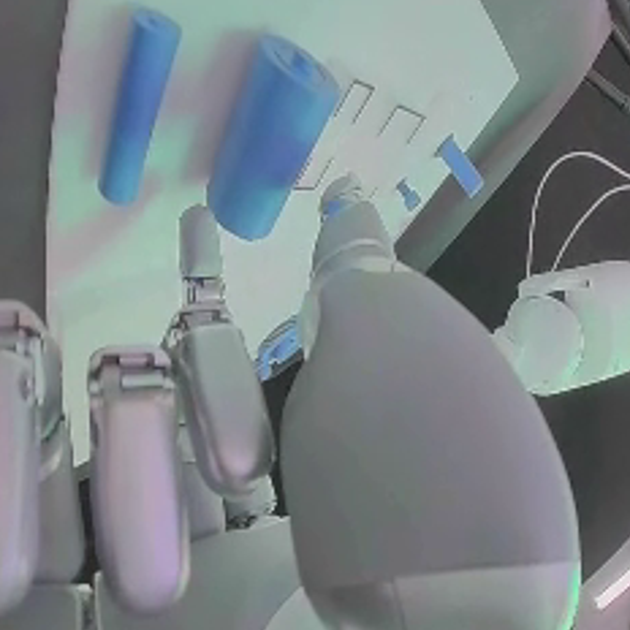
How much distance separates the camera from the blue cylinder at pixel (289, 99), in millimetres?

Roughly 110 millimetres.

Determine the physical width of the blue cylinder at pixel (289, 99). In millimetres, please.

29 millimetres or so.

